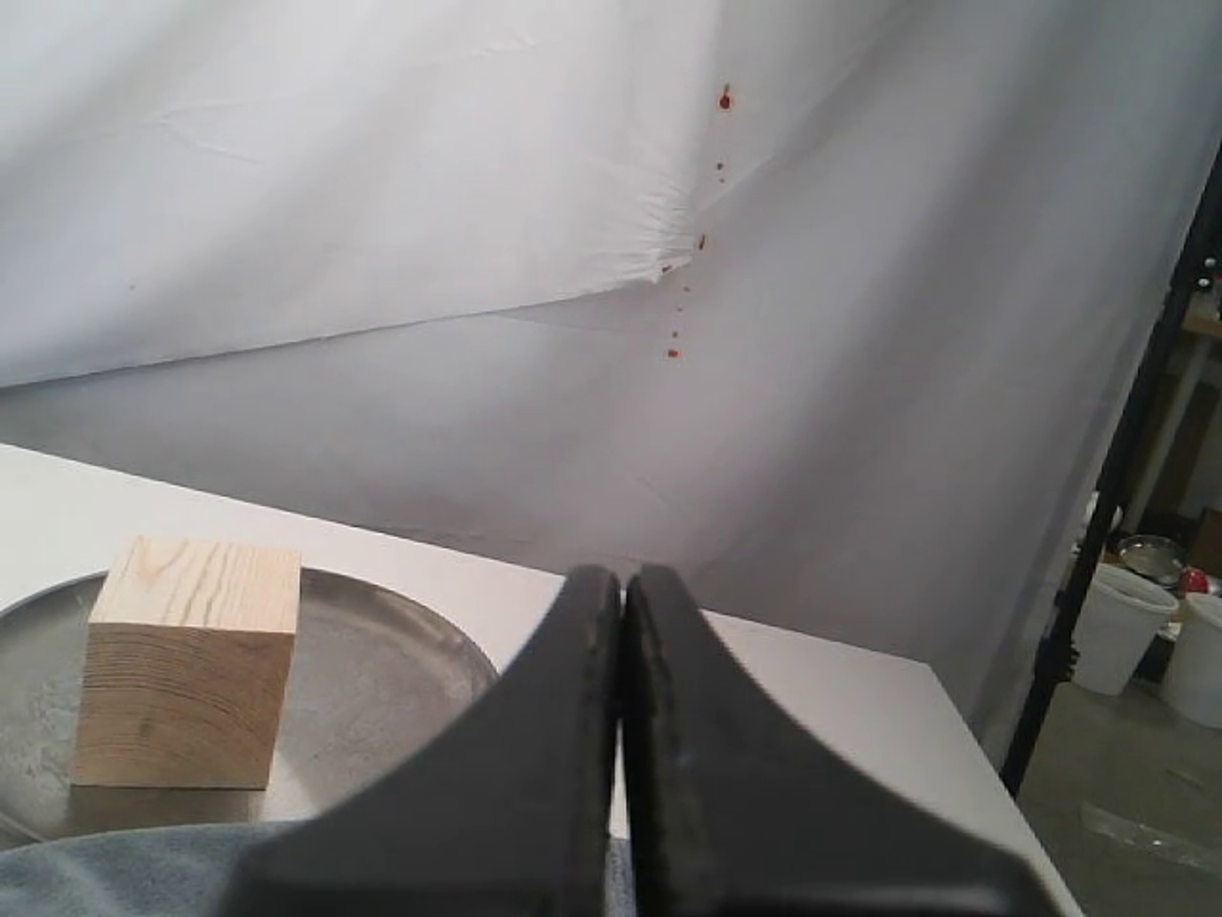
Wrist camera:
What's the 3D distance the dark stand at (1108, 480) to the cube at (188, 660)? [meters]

Approx. 0.888m

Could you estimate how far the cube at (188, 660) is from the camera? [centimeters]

Approx. 39.4cm

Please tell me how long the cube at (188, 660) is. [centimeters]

Approx. 11.1cm

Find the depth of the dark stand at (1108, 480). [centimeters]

Approx. 96.3cm

